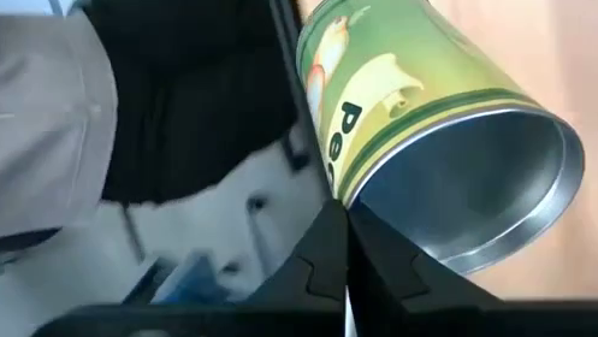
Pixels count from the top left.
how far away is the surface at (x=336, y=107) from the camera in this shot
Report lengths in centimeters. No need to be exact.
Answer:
~12 cm
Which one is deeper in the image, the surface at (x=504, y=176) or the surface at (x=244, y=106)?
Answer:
The surface at (x=244, y=106)
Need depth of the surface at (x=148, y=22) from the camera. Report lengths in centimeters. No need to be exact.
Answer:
~58 cm
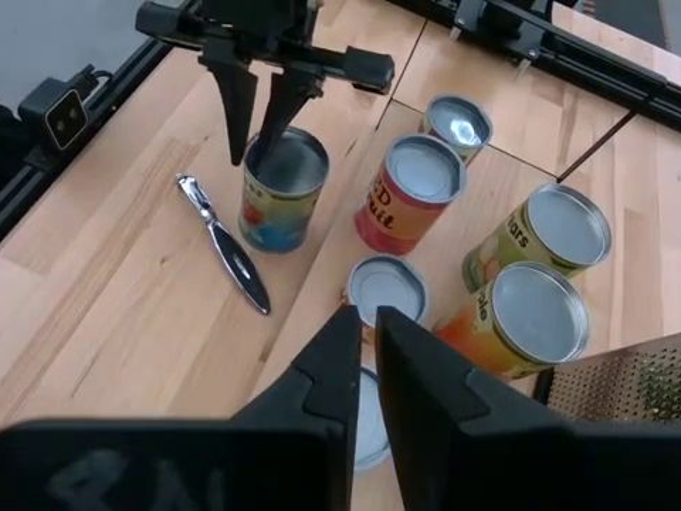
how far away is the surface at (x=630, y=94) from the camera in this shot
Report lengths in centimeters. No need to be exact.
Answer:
~67 cm
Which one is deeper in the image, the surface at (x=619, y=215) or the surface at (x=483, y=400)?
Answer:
The surface at (x=619, y=215)
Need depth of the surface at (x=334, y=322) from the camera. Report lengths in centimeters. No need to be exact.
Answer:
~10 cm
